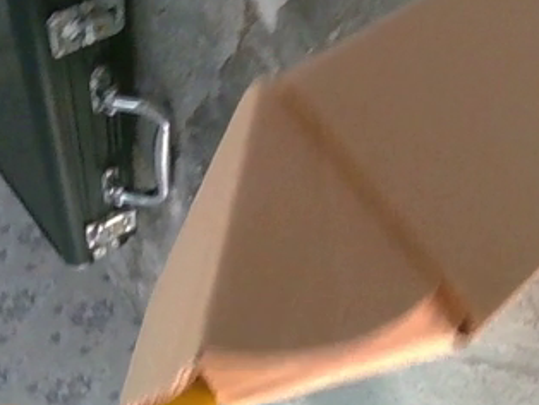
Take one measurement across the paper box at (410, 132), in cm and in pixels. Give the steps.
Real span ~ 4.1 cm
Edges: (355, 37), (506, 300)
Span in the image = sqrt((506 - 355)**2 + (300 - 37)**2) = 303 px
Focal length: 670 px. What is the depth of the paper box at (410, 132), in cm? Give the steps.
Depth = focal length * real span / span in the image = 670 * 4.1 / 303 = 9.1 cm
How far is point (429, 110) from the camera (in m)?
0.093
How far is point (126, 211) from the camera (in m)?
0.489
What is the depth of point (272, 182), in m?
0.085
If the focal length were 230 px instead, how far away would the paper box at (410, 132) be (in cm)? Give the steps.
Depth = focal length * real span / span in the image = 230 * 4.1 / 303 = 3.1 cm
